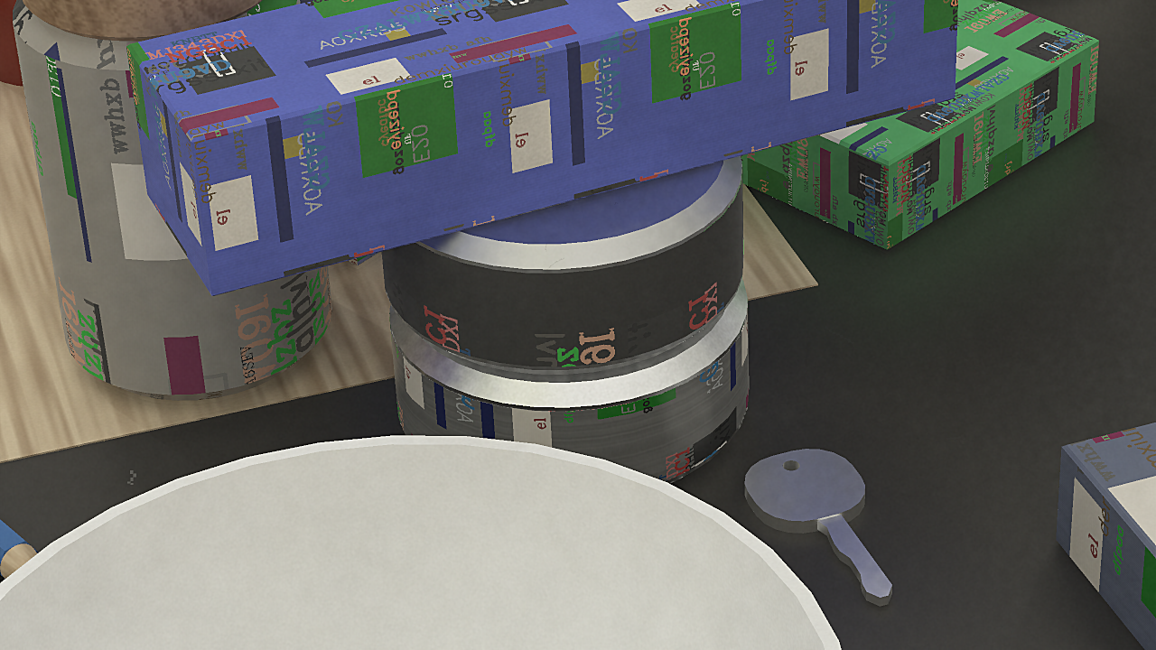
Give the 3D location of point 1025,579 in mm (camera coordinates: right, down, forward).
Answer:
(100, 57, 666)

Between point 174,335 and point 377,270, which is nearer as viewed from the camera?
point 174,335

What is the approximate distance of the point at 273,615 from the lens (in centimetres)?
60.7

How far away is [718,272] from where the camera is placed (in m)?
0.681

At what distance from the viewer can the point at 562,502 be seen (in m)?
0.598

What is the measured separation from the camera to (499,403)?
26.64 inches

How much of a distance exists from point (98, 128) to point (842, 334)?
0.632 ft

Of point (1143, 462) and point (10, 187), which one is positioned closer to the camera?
point (1143, 462)

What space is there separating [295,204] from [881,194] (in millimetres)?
190

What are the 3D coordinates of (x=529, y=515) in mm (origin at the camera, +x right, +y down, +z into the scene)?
(-10, 38, 603)

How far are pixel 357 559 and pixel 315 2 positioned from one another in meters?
0.137

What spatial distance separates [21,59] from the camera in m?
0.699

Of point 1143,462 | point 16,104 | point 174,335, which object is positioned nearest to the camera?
point 1143,462

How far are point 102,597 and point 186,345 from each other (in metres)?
0.142

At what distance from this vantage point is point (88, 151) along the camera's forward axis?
694 mm

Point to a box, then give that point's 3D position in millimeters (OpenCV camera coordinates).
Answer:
[491, 110], at (-19, -47, 651)

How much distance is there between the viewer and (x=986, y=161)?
0.797 m

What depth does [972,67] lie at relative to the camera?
0.804 metres
